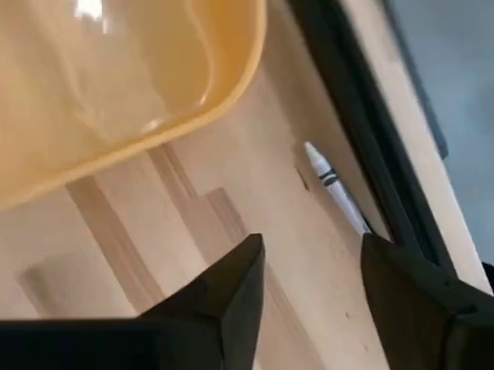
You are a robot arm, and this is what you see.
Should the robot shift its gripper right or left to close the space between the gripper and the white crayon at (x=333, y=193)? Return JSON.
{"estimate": "right"}
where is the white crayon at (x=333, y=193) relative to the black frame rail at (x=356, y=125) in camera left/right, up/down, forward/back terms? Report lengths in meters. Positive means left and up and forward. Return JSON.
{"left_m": 0.010, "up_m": -0.035, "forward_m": 0.011}
